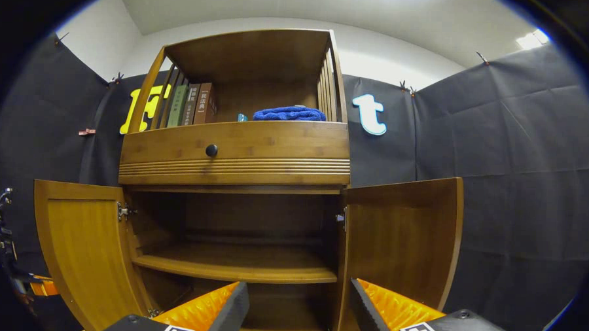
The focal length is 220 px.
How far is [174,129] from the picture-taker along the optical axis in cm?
43.2

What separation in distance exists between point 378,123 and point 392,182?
389mm

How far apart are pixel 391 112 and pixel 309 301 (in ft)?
4.205

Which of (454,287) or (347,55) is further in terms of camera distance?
(347,55)

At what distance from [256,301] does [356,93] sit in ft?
4.521

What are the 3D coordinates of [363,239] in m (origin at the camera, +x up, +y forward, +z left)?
(-0.141, 0.323, -0.119)

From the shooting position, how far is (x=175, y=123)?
64.0cm

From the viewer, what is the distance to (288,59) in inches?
29.35

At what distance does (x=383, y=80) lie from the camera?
1.306 metres

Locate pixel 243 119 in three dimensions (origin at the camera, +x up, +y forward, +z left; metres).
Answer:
(0.205, 0.776, 0.194)

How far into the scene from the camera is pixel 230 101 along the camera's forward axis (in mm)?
878

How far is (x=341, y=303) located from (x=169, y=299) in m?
0.605

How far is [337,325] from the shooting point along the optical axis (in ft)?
1.210

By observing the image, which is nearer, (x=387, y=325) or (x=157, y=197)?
(x=387, y=325)

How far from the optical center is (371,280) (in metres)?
0.271

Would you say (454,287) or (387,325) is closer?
(387,325)

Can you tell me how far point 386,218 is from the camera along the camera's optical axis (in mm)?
263

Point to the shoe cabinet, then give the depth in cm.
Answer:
(236,151), 42.4 cm
